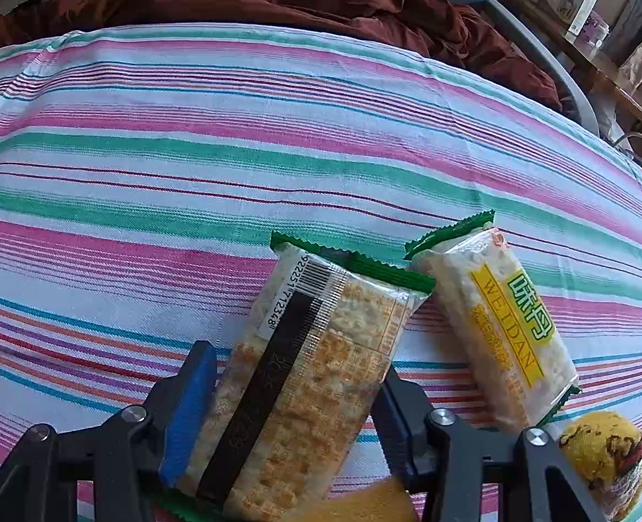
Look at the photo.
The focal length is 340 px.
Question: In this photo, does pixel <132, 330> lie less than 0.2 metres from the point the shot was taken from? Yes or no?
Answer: yes

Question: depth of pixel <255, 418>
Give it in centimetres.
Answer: Approximately 9.1 centimetres.

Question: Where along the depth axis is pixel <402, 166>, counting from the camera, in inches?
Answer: 7.1 inches or so.

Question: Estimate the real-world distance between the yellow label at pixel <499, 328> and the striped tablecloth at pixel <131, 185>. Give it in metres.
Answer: Looks like 0.180 metres.

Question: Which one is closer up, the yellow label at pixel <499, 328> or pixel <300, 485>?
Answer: Pixel <300, 485> is closer.

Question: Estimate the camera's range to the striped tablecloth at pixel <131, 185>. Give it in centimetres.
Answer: Around 14.1 centimetres.

